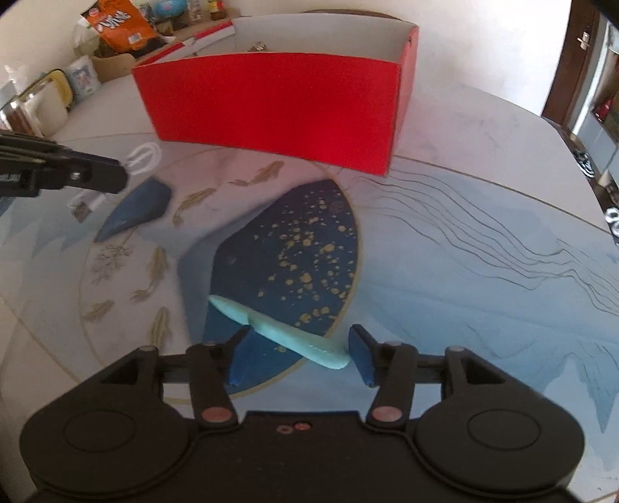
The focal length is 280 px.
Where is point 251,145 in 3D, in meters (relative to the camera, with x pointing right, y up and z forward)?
(-0.051, 0.117, 0.265)

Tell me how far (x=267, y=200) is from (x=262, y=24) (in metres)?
0.306

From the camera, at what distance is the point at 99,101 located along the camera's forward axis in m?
0.472

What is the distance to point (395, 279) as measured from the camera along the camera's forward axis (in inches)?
7.25

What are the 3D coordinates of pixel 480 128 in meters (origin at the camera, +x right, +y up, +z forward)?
(0.225, 0.172, 0.286)

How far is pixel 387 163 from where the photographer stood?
22.2 centimetres

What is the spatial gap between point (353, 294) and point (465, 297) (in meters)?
0.078

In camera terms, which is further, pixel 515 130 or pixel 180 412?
pixel 515 130

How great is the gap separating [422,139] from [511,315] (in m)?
0.203

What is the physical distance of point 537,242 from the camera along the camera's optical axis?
19.2cm

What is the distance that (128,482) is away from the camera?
31mm

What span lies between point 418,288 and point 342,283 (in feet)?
0.168

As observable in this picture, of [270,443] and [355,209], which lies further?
[355,209]

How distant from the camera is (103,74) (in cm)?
55.6

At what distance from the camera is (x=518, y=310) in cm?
16.3

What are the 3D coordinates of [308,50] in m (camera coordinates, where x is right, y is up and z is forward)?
(0.008, 0.301, 0.324)

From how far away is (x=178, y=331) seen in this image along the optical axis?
174 mm

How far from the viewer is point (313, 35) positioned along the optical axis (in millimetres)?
301

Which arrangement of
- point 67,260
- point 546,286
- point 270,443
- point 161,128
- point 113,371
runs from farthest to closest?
point 161,128 > point 67,260 > point 546,286 > point 113,371 > point 270,443

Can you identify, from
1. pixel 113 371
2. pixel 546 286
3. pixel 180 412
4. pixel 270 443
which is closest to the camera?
pixel 270 443

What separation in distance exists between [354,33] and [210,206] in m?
0.294

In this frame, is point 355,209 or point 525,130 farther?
point 525,130

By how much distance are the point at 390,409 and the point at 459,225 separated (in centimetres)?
19.3
